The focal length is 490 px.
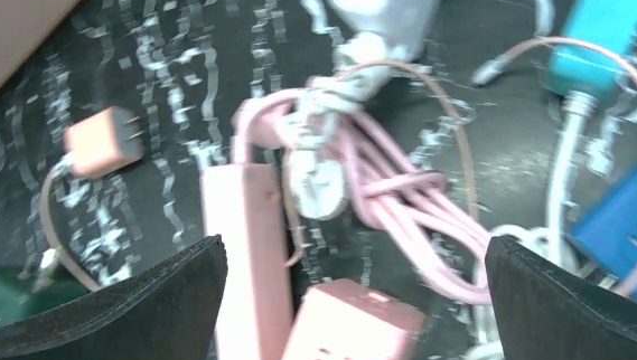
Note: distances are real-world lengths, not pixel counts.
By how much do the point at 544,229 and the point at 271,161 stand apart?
0.185 m

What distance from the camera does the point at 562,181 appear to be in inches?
9.83

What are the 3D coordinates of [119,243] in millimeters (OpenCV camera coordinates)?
(-154, 49, 391)

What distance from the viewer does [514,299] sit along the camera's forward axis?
0.384 ft

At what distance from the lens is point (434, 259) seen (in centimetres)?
24.9

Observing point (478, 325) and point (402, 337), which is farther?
point (478, 325)

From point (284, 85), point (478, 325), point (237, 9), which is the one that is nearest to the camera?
point (478, 325)

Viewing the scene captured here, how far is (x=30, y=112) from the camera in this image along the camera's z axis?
444 mm

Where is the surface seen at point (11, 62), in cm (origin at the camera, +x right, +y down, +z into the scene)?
(-26.1, -10.1, 43.6)

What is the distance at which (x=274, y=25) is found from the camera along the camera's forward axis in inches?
14.12

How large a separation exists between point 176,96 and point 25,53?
156 mm

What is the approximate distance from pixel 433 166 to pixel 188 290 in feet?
0.704

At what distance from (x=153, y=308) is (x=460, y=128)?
23.9 cm

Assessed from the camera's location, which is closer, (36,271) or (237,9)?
(237,9)

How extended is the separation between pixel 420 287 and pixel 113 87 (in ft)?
0.962

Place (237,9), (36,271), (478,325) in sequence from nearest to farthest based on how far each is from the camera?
(478,325) < (237,9) < (36,271)

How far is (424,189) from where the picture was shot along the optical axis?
28.7 centimetres

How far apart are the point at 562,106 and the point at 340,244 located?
162 millimetres

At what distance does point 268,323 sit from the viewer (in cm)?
28.8

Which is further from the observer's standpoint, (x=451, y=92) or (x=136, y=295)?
(x=451, y=92)

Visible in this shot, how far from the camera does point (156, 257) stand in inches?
14.83

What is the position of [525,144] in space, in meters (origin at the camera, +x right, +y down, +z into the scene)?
(0.125, -0.021, 0.282)

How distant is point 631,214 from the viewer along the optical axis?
0.206 m
